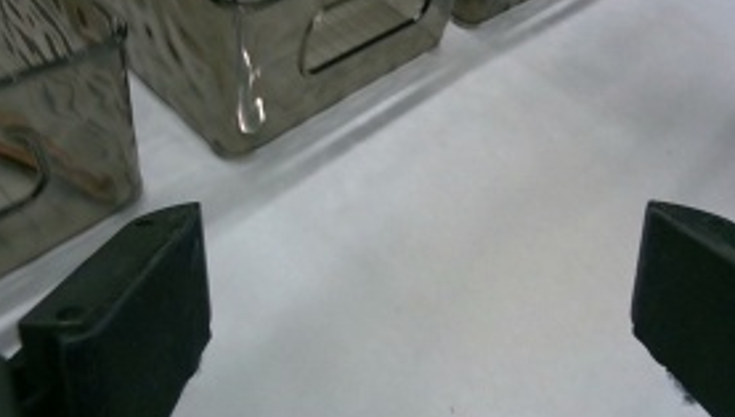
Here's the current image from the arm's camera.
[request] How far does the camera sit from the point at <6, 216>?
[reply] Close to 17.3 cm.
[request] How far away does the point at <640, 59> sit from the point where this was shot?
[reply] It's roughly 35.5 cm from the lens.
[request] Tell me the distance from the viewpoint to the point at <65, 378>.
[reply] It's 6.3 cm away.
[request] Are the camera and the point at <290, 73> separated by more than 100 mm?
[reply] yes
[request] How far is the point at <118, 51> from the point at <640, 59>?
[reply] I'd say 31.3 cm.
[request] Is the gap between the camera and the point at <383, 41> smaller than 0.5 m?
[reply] yes
